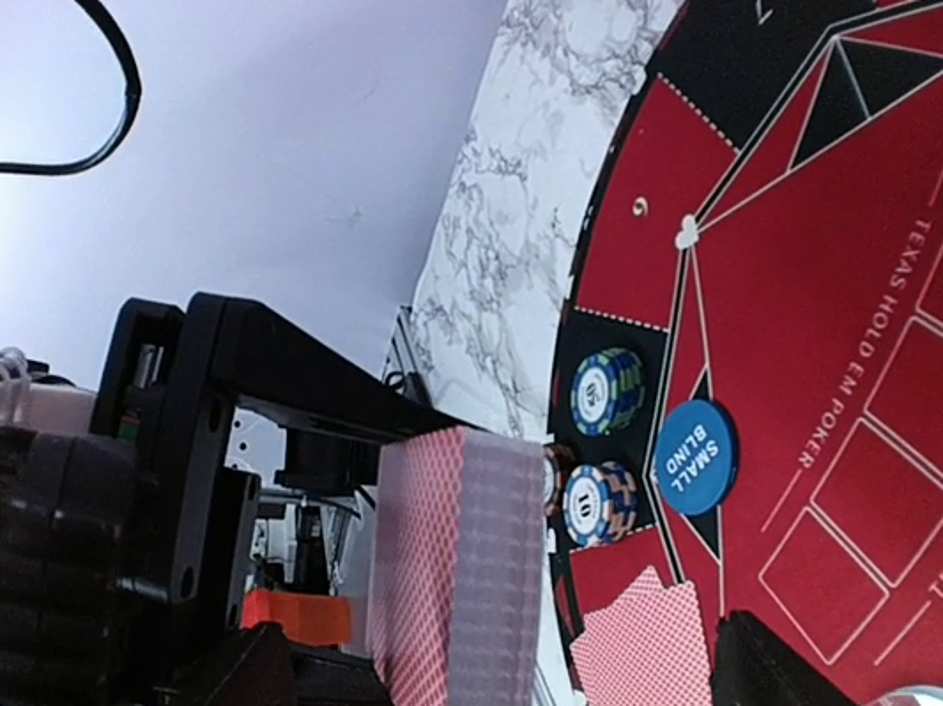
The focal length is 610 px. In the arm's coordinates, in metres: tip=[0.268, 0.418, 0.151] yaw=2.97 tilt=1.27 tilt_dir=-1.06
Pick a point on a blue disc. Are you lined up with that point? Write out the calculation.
Blue disc: pixel (696, 448)
Going straight down, the gripper lands at: (505, 655)
Error right in the image ≈ -0.086 m (as if seen from straight overhead; perspective puts the point's pixel right of the landing spot)
Error up in the image ≈ 0.063 m
Image right, in the arm's axes = (cos(yaw), sin(yaw)) = (cos(2.97), sin(2.97)) = (-0.985, 0.171)
Image up, in the arm's axes = (-sin(yaw), cos(yaw)) = (-0.171, -0.985)
Move = error right × image right + error up × image up = -0.086 × (-0.985, 0.171) + 0.063 × (-0.171, -0.985) = (0.074, -0.077) m
Goal = tip + move = (0.268, 0.418) + (0.074, -0.077) = (0.342, 0.341) m
Length of the move = √(0.074² + (-0.077)²) = 0.107 m
Lined up (within 0.02 m)? 0.107 ≥ 0.02, so no
